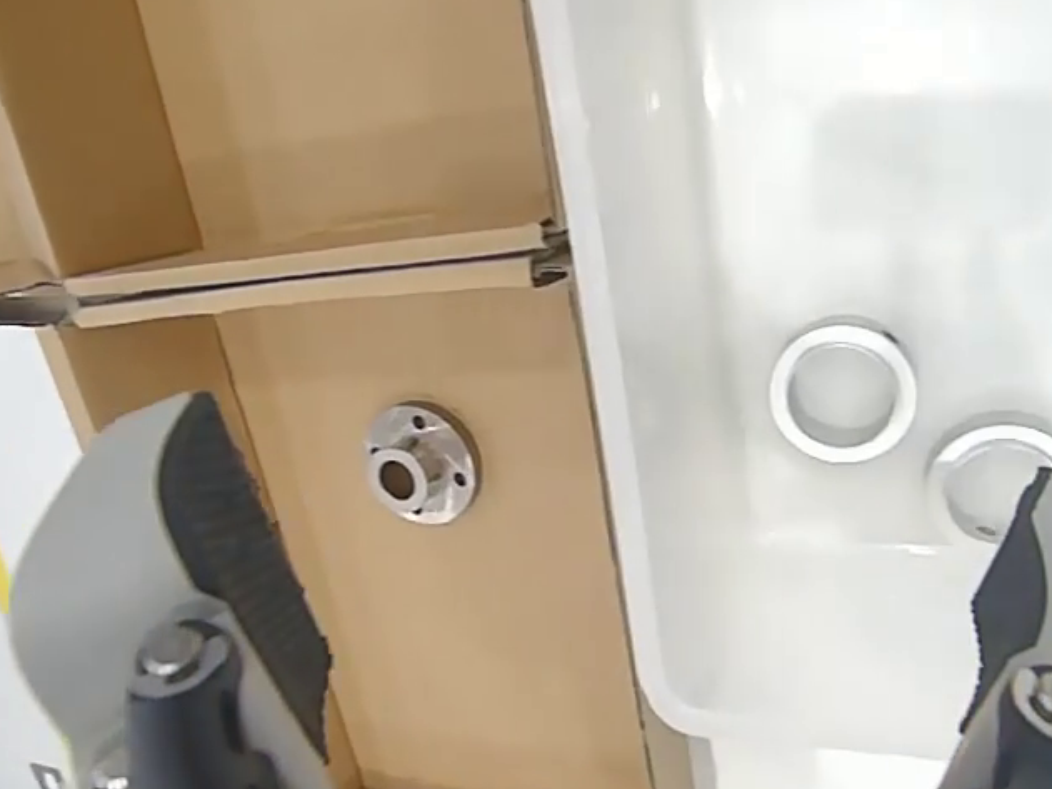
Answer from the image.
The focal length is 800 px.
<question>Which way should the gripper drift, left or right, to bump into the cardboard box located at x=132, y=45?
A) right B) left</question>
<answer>B</answer>
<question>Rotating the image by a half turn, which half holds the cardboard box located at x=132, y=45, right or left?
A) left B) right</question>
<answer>B</answer>
